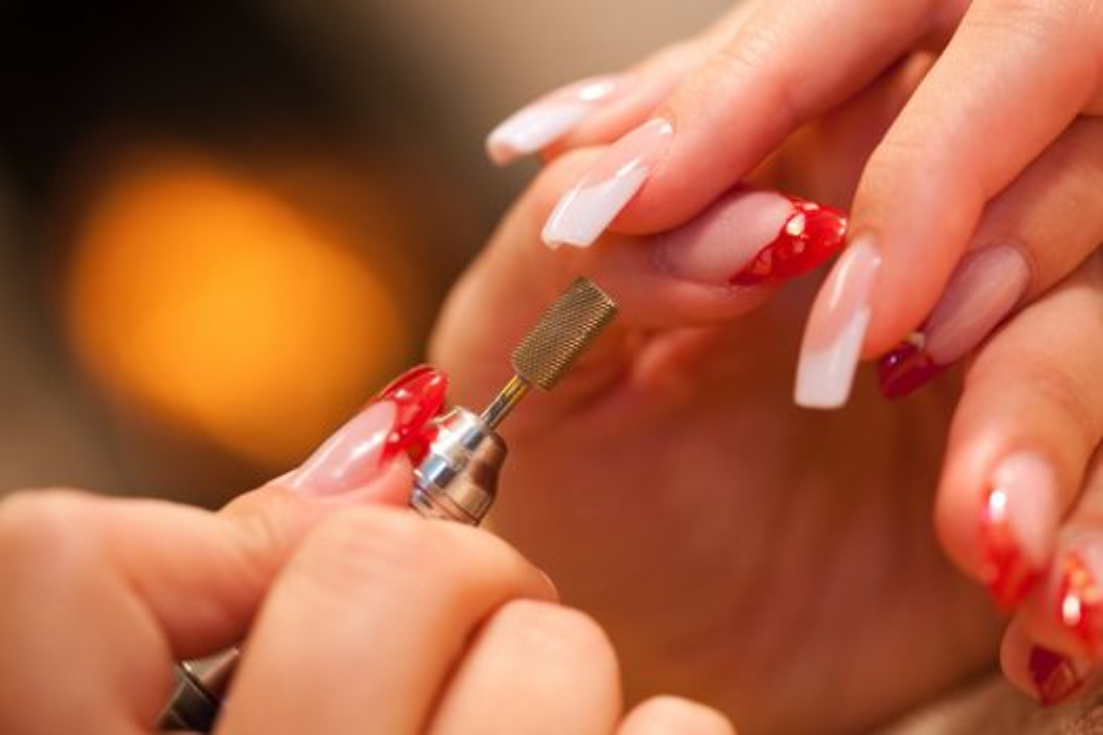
Question: Find the depth of the gold metal drill bit. (in centimeters)
Answer: 23.3 cm.

Question: gripper aperture needed for the gold metal drill bit? (in centimeters)
Answer: 0.7 cm.

